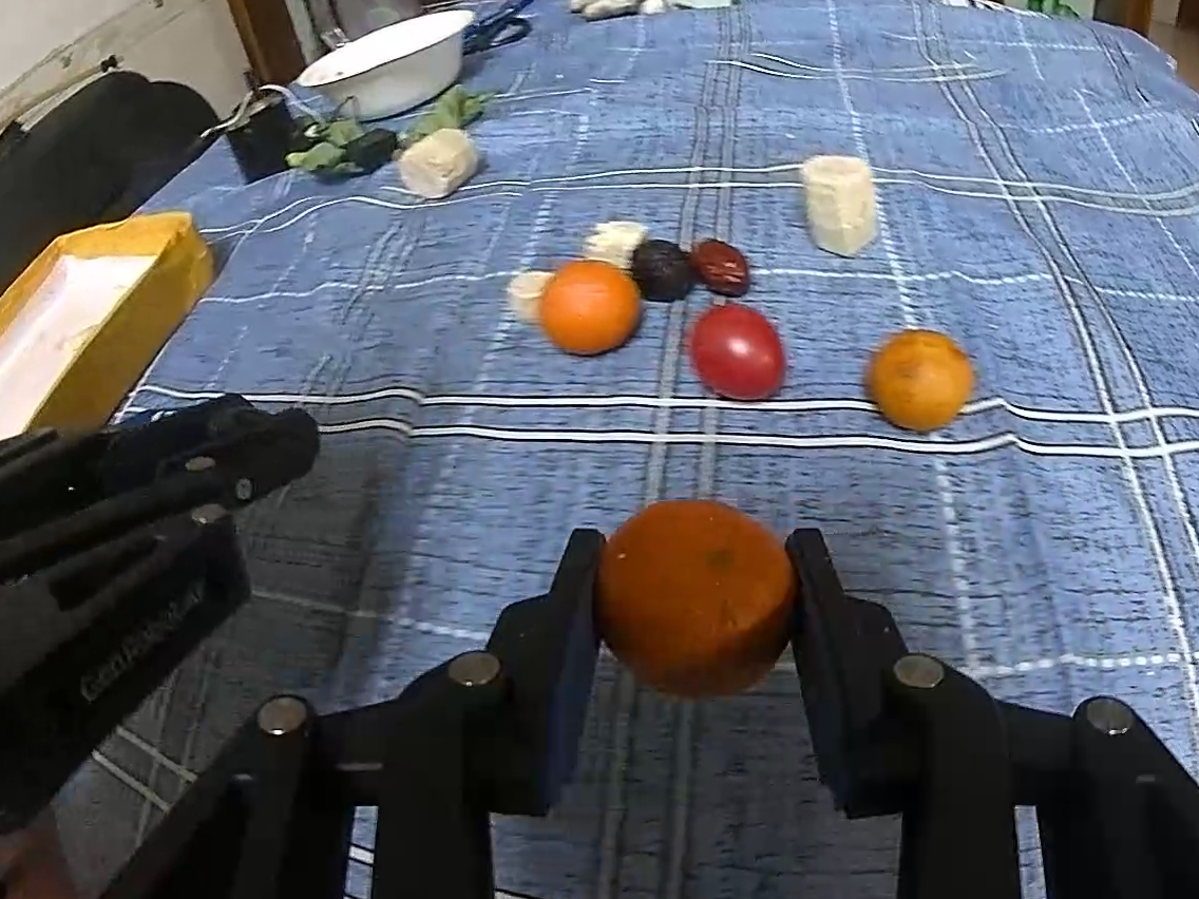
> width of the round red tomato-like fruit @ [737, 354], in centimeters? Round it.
3
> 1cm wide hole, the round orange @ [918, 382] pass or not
no
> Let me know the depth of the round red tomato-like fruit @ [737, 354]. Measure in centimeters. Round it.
18
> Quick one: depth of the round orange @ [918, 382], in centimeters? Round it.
17
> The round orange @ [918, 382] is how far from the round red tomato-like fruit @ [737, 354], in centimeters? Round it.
5
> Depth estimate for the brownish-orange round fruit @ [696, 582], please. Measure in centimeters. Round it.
9
